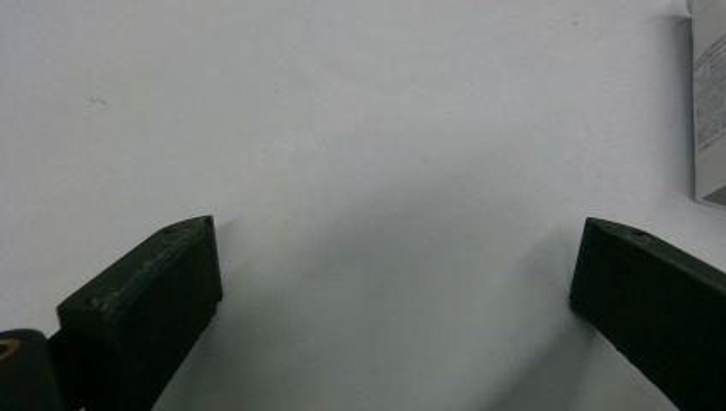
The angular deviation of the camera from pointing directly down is 26°.
